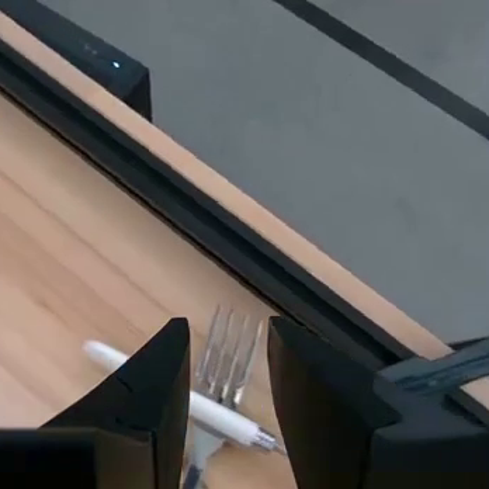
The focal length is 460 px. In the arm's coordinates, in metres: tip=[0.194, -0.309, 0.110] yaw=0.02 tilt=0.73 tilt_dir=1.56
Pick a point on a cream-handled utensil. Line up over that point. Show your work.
Cream-handled utensil: pixel (229, 416)
Going straight down, the gripper lands at: (205, 382)
Offset right in the image ≈ 0.011 m
Offset up in the image ≈ -0.015 m
Image right, in the arm's axes = (cos(yaw), sin(yaw)) = (cos(0.02), sin(0.02)) = (1.000, 0.020)
Image up, in the arm's axes = (-sin(yaw), cos(yaw)) = (-0.020, 1.000)
Move = offset right * image right + offset up * image up = 0.011 * (1.000, 0.020) + (-0.015) * (-0.020, 1.000) = (0.011, -0.015) m
Goal = tip + move = (0.194, -0.309) + (0.011, -0.015) = (0.205, -0.324) m
Length of the move = sqrt(0.011^2 + (-0.015)^2) = 0.019 m
Lined up to begin with (within 0.02 m)? 0.019 < 0.02, so yes
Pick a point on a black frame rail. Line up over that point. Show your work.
Black frame rail: pixel (208, 211)
Going straight down, the gripper lands at: (205, 382)
Offset right in the image ≈ 0.002 m
Offset up in the image ≈ 0.082 m
Image right, in the arm's axes = (cos(yaw), sin(yaw)) = (cos(0.02), sin(0.02)) = (1.000, 0.020)
Image up, in the arm's axes = (-sin(yaw), cos(yaw)) = (-0.020, 1.000)
Move = offset right * image right + offset up * image up = 0.002 * (1.000, 0.020) + 0.082 * (-0.020, 1.000) = (0.000, 0.082) m
Goal = tip + move = (0.194, -0.309) + (0.000, 0.082) = (0.194, -0.227) m
Length of the move = sqrt(0.000^2 + 0.082^2) = 0.082 m
Lined up to begin with (within 0.02 m)? 0.082 >= 0.02, so no
